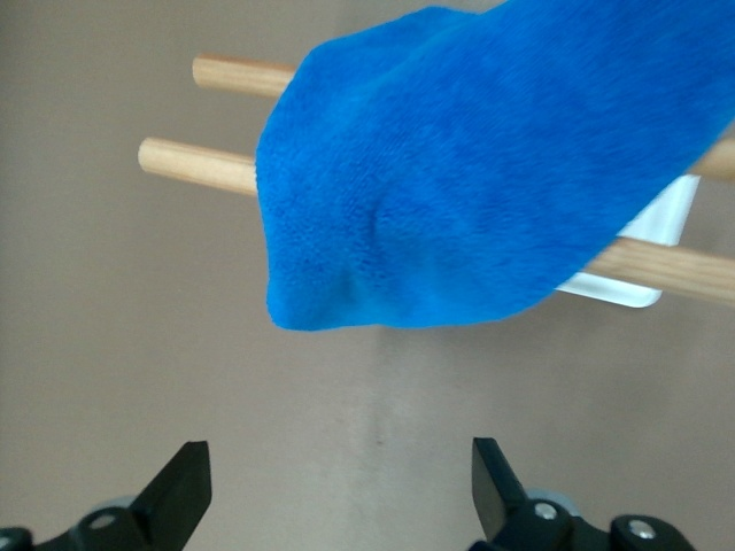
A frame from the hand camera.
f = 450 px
### In this picture, how far from the camera is point (199, 262)? Tell me briefly.
Somewhere near 345 mm.

### Point (704, 491) closer than 150 mm to the lens? True or false?
False.

### What's the camera depth reading for point (618, 48)? Answer in a sentence.
It's roughly 141 mm from the lens.

### Identify whichever of the bright blue towel at (482, 171) and the rack at (188, 162) lies farther from the camera. Tell me briefly.
The rack.

### Farther one, point (68, 521) or point (106, 93)? Answer in a sentence.
It's point (68, 521).

